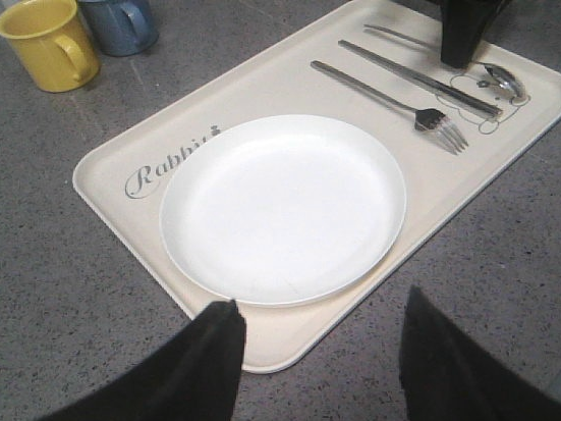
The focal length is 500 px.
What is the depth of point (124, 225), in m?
0.391
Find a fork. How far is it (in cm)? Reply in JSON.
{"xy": [431, 121], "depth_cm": 42.9}
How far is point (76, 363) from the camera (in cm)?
32.7
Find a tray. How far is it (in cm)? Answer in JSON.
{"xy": [121, 178], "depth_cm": 42.5}
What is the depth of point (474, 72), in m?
0.481
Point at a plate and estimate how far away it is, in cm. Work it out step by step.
Pixel: (284, 208)
Opposite edges: (161, 210), (404, 210)
Size in pixels = 404 - 161 = 243 px
Physical size ≈ 18.0 cm
Depth = focal length × physical size / size in pixels = 500 × 18.0 / 243 = 37.0 cm
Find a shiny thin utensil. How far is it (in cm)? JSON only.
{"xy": [508, 82], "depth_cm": 45.6}
